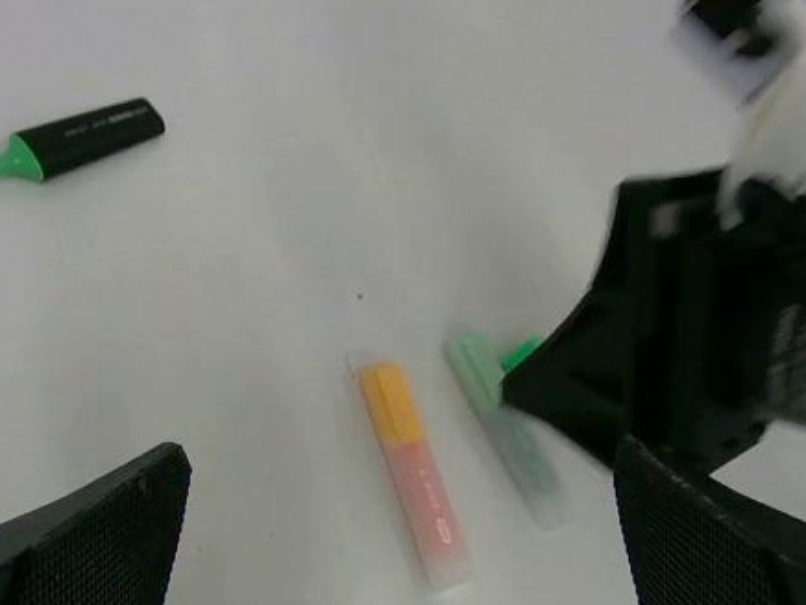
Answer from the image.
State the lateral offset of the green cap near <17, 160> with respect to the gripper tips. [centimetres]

left 18.4 centimetres

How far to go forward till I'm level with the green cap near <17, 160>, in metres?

0.216 metres

